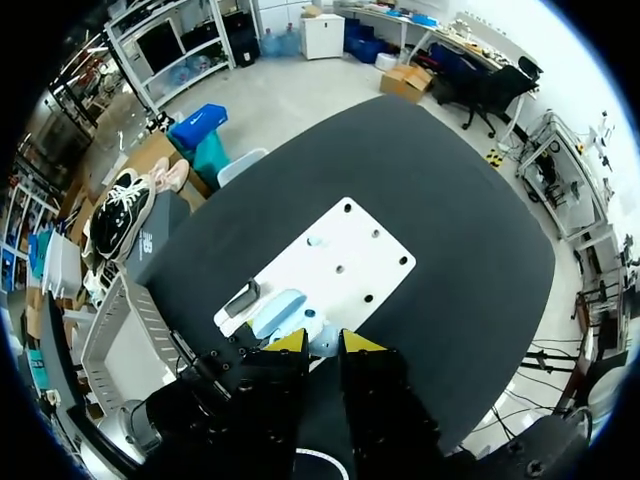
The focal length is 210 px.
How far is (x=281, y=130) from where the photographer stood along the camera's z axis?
4.554 ft

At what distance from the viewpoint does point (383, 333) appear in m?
0.292

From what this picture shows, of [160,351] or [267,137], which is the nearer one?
[160,351]

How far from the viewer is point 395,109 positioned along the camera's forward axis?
16.88 inches

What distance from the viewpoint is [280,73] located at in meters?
1.679

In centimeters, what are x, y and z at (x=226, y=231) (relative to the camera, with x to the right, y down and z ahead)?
(-17.1, -3.4, 34.0)

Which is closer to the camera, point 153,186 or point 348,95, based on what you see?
point 153,186

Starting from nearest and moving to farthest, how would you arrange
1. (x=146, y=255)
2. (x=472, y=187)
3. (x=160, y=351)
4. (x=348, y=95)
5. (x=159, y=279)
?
(x=160, y=351) < (x=159, y=279) < (x=472, y=187) < (x=146, y=255) < (x=348, y=95)

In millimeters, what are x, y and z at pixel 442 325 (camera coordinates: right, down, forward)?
(194, 122, 292)

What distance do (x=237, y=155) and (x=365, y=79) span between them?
4.976 feet

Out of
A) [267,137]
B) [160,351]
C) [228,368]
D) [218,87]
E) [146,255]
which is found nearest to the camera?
[228,368]

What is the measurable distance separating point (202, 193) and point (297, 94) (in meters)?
1.278

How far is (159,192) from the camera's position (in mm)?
515

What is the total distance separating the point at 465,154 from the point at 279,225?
46.2 cm

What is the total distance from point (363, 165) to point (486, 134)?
218.2 cm

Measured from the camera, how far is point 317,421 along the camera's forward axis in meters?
0.251

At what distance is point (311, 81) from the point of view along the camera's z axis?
5.217 ft

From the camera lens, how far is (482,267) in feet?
1.040

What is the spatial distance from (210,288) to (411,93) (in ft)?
6.872

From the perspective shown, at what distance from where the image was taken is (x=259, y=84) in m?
1.626

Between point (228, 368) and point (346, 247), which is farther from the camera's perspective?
point (346, 247)

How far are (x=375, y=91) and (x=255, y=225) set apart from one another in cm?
198.1

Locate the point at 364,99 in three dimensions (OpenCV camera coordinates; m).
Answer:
(0.353, -1.339, 1.488)
